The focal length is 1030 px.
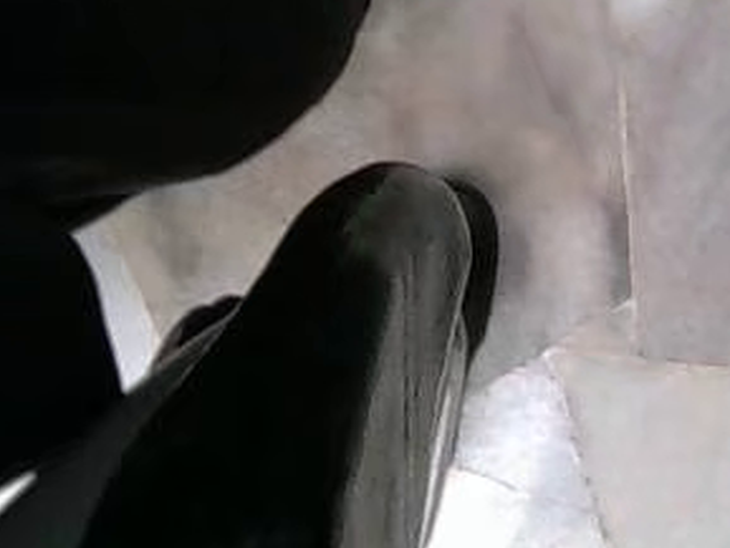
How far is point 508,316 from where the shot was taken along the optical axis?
2.072ft

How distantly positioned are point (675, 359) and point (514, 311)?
0.339ft

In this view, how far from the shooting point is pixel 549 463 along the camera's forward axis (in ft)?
2.117

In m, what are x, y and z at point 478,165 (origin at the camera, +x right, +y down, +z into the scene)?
(0.069, -0.066, 0.616)

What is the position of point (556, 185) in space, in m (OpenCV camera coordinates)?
(0.116, -0.053, 0.609)

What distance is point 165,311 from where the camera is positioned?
67.4 centimetres

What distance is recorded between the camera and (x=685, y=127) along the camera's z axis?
587mm

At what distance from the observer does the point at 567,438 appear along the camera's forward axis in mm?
640

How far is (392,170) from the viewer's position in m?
0.094

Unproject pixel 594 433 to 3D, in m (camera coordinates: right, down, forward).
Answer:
(0.142, 0.098, 0.635)

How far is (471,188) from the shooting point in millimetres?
619

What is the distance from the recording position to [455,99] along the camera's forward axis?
0.611 m

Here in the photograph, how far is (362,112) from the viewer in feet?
2.046
